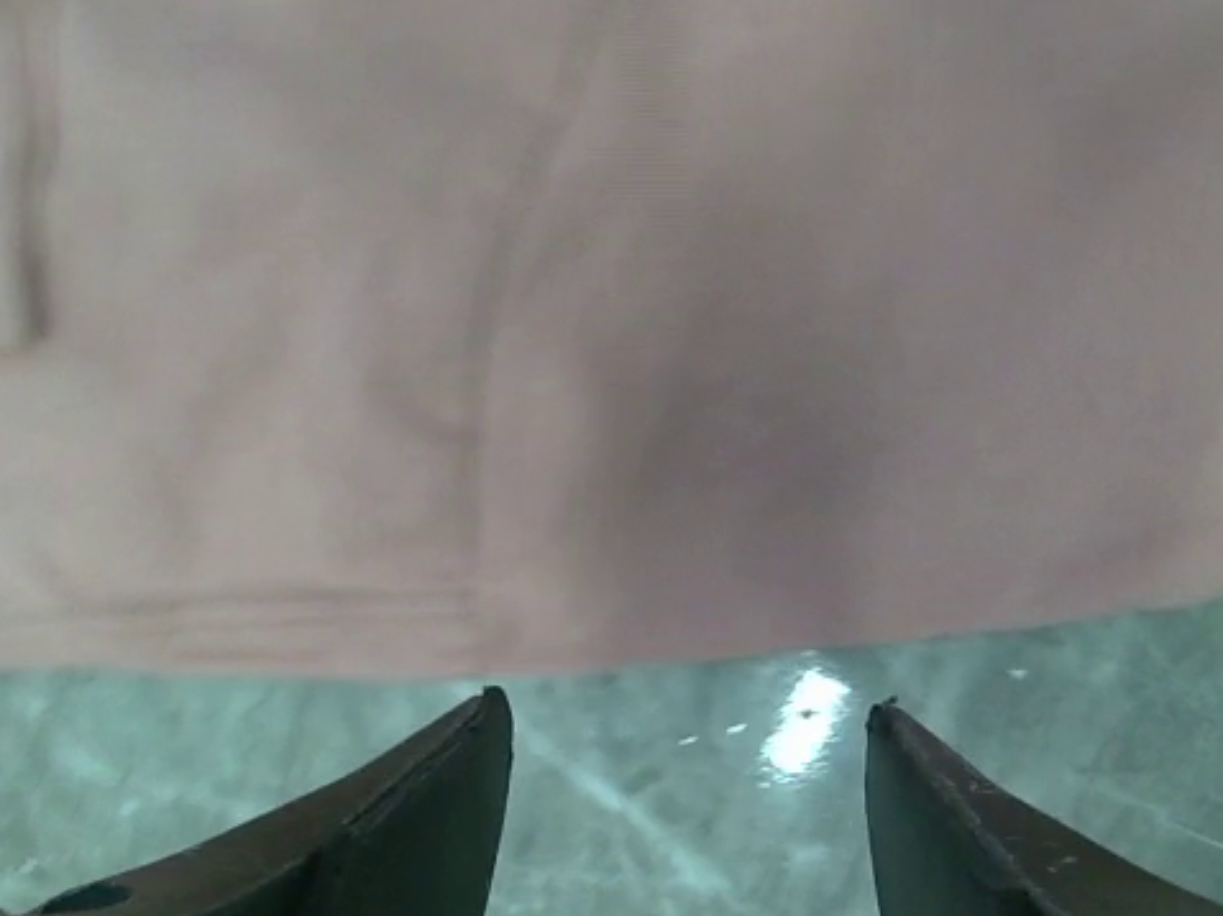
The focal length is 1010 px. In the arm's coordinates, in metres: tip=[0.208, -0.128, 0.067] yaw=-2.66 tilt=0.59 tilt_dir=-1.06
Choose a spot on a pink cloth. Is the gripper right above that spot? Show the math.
Pink cloth: pixel (505, 328)
Where the gripper would land: (705, 608)
Offset right in the image: about -0.037 m
Offset up in the image: about 0.056 m
Image right, in the arm's axes = (cos(yaw), sin(yaw)) = (cos(-2.66), sin(-2.66)) = (-0.886, -0.463)
Image up, in the arm's axes = (-sin(yaw), cos(yaw)) = (0.463, -0.886)
Move = offset right * image right + offset up * image up = -0.037 * (-0.886, -0.463) + 0.056 * (0.463, -0.886) = (0.059, -0.032) m
New position = tip + move = (0.208, -0.128) + (0.059, -0.032) = (0.267, -0.160) m
Length of the move = sqrt(0.059^2 + (-0.032)^2) = 0.067 m
Lined up (within 0.02 m)? 0.067 >= 0.02, so no
